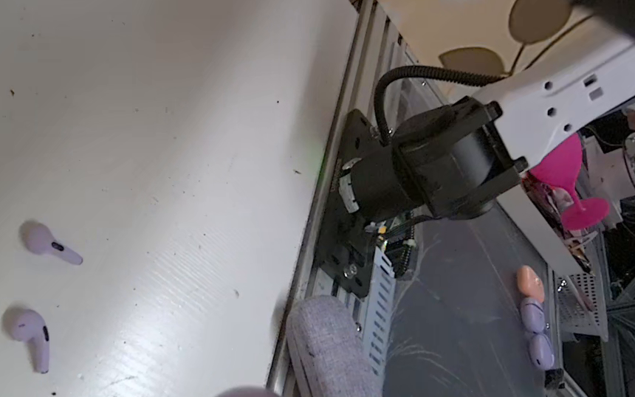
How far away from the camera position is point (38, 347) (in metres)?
0.24

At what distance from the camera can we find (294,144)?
0.48 m

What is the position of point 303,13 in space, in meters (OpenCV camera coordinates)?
(-0.020, -0.183, 0.566)

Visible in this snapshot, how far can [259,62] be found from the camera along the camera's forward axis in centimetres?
47.8

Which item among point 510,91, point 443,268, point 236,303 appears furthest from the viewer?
point 443,268

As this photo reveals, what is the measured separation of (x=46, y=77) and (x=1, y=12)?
42 mm

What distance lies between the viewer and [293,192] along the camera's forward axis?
17.94 inches

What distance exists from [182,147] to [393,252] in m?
0.27

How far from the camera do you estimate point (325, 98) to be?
549mm

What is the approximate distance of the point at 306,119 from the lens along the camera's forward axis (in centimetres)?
50.7

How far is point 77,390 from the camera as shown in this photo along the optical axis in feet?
0.83

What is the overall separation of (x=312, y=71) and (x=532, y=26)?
1.126 ft

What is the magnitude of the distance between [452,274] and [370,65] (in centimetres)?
26.2

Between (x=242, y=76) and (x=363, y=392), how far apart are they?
27.3cm

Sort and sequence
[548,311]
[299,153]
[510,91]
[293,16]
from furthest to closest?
1. [548,311]
2. [293,16]
3. [299,153]
4. [510,91]

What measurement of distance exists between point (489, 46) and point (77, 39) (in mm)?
577

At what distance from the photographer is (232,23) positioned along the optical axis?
0.47 m

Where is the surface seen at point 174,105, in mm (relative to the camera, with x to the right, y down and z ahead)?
(-111, -66, 379)

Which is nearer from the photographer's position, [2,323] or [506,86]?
[2,323]

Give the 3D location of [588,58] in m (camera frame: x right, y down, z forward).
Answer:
(0.192, -0.091, 0.404)

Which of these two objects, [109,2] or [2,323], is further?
[109,2]

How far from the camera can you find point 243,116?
0.43 m

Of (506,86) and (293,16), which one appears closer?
(506,86)
